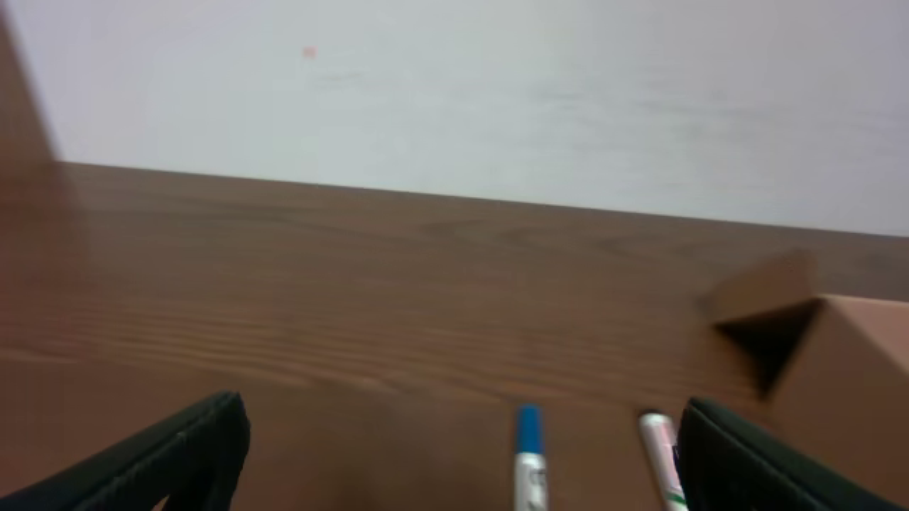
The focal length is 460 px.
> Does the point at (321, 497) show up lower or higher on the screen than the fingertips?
lower
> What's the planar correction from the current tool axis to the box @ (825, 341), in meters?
right: 0.229, then down: 0.100
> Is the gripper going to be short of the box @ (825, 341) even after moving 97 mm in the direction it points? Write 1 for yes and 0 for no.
1
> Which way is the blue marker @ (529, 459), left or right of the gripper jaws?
right
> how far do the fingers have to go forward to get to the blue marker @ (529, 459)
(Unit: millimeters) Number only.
118
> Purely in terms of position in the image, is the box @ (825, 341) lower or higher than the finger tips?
higher
